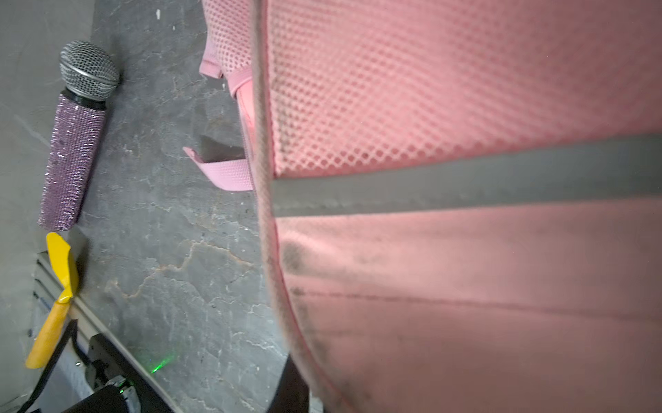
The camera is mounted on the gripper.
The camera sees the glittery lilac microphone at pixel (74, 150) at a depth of 29 centimetres.
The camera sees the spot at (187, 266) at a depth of 25 centimetres.
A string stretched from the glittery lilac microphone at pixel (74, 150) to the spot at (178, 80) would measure 17 centimetres.
